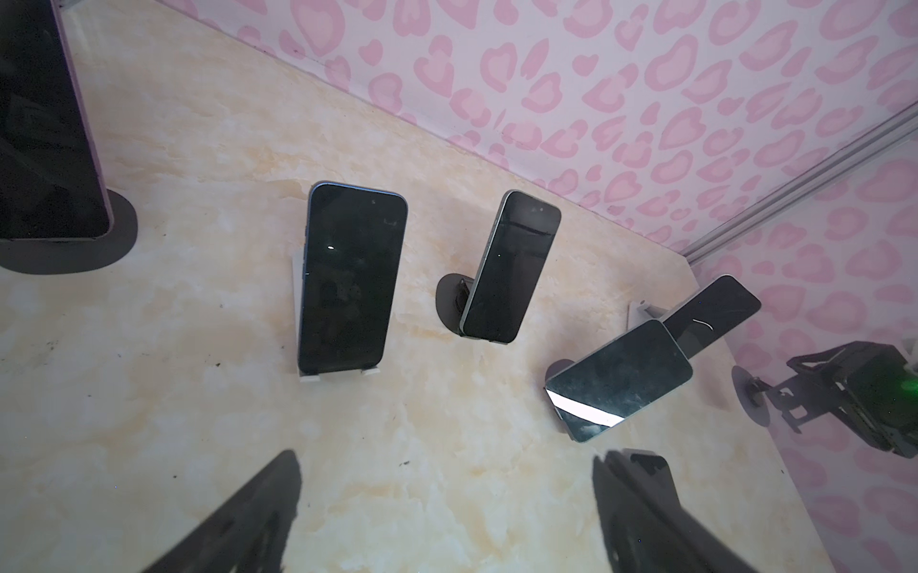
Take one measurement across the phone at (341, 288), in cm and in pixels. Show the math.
Real size ≈ 14.5 cm
Edges: (327, 373), (360, 186)
Size in pixels = √((360 − 327)² + (373 − 186)²) = 190 px
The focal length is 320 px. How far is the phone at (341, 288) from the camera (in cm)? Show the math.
Distance = focal length × real size ÷ size in pixels = 320 × 14.5 ÷ 190 = 24.4 cm
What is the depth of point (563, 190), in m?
0.677
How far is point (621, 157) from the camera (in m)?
0.616
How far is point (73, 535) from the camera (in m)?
0.184
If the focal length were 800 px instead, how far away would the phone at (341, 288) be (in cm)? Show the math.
Distance = focal length × real size ÷ size in pixels = 800 × 14.5 ÷ 190 = 61.1 cm
